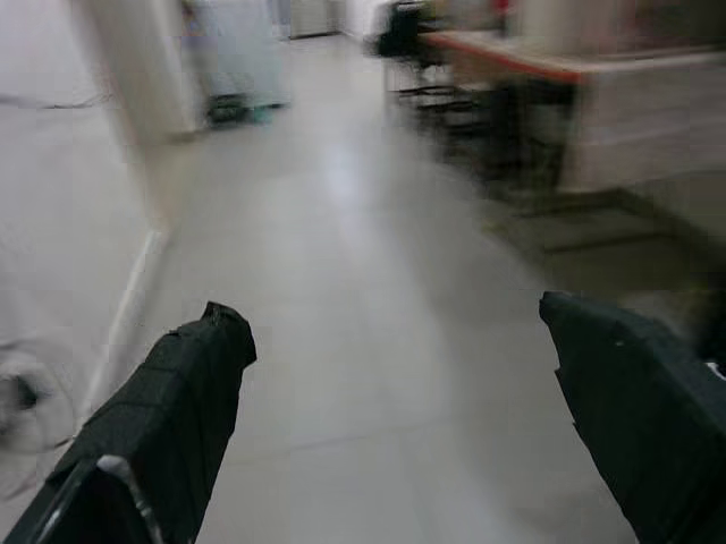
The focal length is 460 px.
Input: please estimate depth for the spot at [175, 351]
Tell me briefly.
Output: Roughly 0.081 meters from the viewpoint.
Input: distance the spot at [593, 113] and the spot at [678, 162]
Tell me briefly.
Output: Around 0.230 meters, point to point.
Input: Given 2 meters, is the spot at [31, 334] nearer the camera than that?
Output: Yes.
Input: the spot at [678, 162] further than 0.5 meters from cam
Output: Yes.
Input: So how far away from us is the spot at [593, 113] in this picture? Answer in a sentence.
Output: It's 0.855 meters away.
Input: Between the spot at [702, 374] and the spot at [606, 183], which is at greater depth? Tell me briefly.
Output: The spot at [606, 183], I'd say.
